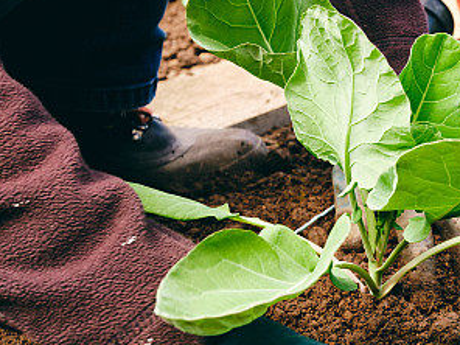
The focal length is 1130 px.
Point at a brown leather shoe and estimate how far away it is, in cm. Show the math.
Location: (167, 151)
Edge pixels: (81, 145), (264, 157)
Size in the image = √((264 − 81)² + (157 − 145)²) = 183 px
True size ≈ 14.1 cm
Depth = focal length × true size ÷ size in the image = 1130 × 14.1 ÷ 183 = 87.1 cm
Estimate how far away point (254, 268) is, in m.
0.58
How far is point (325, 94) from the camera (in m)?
0.62
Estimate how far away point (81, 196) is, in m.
0.58
